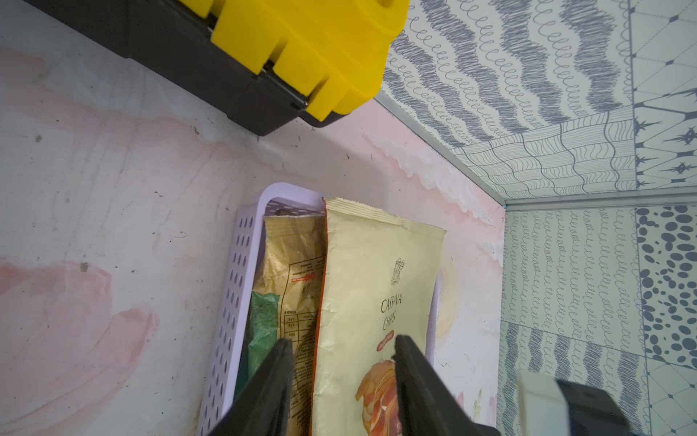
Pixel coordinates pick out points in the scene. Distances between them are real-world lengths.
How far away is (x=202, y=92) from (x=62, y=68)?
0.087m

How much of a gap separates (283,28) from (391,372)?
0.925 ft

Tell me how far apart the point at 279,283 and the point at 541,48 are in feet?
1.311

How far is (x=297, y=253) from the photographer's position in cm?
19.8

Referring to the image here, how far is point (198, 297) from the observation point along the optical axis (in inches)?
8.72

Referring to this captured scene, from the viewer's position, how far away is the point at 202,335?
0.222m

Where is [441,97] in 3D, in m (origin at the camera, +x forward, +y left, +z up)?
(0.414, -0.165, 0.181)

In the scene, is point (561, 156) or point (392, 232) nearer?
point (392, 232)

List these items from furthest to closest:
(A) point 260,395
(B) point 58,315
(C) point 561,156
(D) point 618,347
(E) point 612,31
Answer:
(D) point 618,347 → (C) point 561,156 → (E) point 612,31 → (B) point 58,315 → (A) point 260,395

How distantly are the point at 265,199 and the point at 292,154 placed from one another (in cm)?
12.2

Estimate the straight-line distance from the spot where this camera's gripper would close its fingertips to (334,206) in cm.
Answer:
11.9

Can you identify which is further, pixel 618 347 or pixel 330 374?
pixel 618 347

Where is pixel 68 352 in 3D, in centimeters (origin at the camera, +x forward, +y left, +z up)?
(17.0, 19.2, -9.1)

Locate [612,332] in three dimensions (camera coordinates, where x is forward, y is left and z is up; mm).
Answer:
(581, -639, -268)

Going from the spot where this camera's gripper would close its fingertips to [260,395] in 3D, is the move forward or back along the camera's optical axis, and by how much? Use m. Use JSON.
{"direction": "back", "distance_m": 0.030}

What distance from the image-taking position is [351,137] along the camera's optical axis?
35.2 centimetres

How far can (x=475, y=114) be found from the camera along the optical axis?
435 millimetres

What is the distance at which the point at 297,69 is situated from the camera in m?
0.130

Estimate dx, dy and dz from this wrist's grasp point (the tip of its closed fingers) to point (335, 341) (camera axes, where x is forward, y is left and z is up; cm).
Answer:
(9.3, 0.7, -4.3)

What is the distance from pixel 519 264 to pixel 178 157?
90.1cm

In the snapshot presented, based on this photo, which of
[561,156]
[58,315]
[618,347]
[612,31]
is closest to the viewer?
[58,315]

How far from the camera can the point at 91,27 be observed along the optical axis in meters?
0.168

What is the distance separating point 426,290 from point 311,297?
0.162m

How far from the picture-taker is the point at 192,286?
0.219 m

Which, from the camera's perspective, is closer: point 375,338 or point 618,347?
point 375,338

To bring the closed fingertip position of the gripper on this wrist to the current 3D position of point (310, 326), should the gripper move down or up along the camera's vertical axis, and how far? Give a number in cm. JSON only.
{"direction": "down", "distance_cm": 3.9}

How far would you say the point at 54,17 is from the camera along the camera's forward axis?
17.1 centimetres
